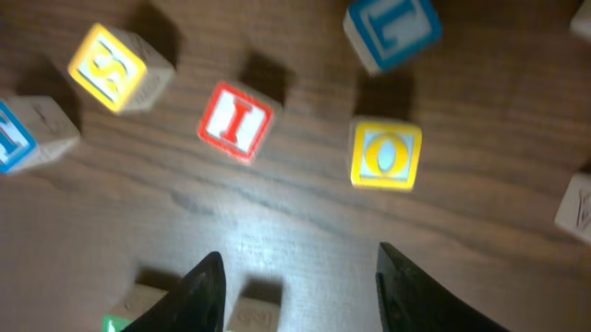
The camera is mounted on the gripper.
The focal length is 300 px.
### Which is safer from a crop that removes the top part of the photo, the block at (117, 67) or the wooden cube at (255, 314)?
the wooden cube

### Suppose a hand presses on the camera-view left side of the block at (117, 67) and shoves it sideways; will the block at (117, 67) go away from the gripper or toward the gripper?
toward the gripper

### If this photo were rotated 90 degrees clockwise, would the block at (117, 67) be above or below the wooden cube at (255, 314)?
above

